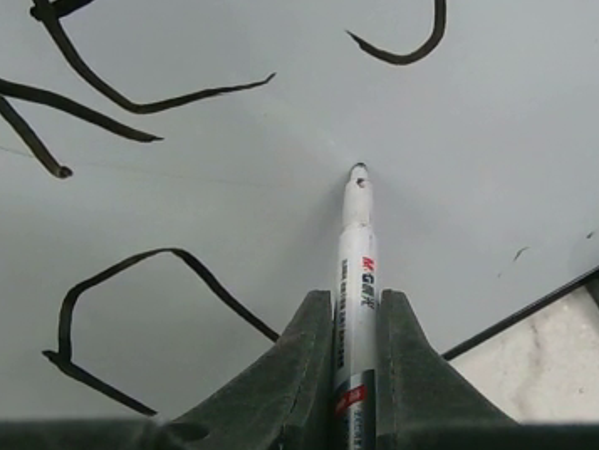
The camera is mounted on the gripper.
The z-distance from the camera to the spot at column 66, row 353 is 198 mm.
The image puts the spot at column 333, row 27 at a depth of 158 mm.
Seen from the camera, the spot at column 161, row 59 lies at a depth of 152 mm.
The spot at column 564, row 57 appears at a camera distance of 182 mm.
